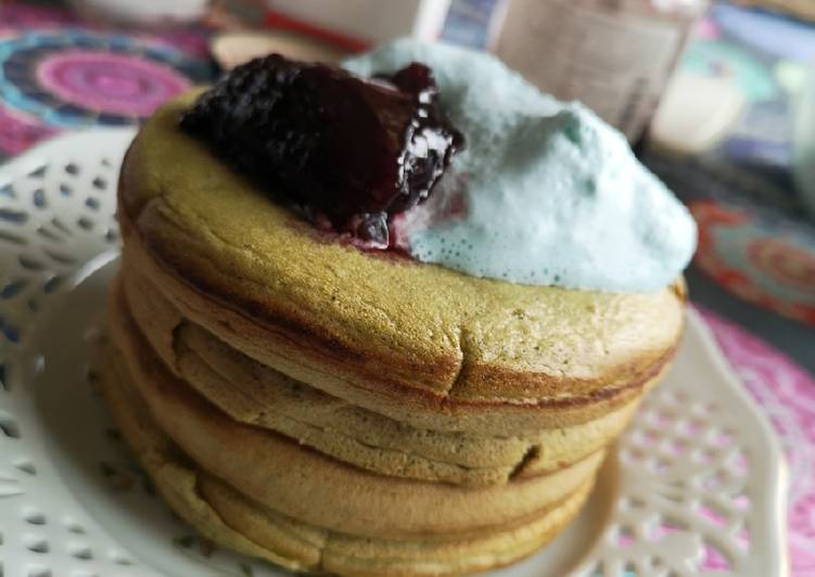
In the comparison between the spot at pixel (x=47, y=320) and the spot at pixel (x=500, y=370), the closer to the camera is the spot at pixel (x=500, y=370).
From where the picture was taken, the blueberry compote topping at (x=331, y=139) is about 9 in away.
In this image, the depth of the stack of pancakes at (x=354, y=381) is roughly 9 in.
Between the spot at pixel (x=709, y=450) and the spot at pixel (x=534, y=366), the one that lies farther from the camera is the spot at pixel (x=709, y=450).
